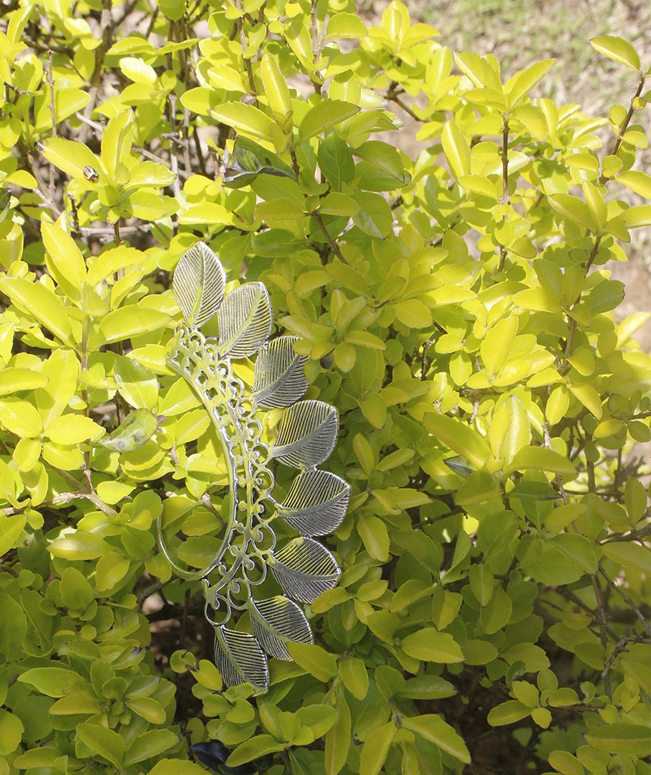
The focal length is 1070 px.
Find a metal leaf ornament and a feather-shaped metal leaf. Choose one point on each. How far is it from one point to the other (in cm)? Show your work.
Metal leaf ornament: at (257, 471), depth ≈ 27.7 cm
Feather-shaped metal leaf: at (198, 284), depth ≈ 29.5 cm
Difference across the image ≈ 5.3 cm
Depth difference = 29.5 − 27.7 = 1.8 cm
Straight-line distance = √(difference across the image² + depth difference²) = √(5.3² + 1.8²) = 5.6 cm
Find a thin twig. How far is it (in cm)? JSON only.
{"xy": [503, 185], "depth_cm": 31.7}
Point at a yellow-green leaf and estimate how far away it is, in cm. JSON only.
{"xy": [617, 51], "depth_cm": 29.6}
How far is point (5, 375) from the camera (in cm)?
26.9
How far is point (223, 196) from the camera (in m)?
0.319
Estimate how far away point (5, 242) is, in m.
0.303
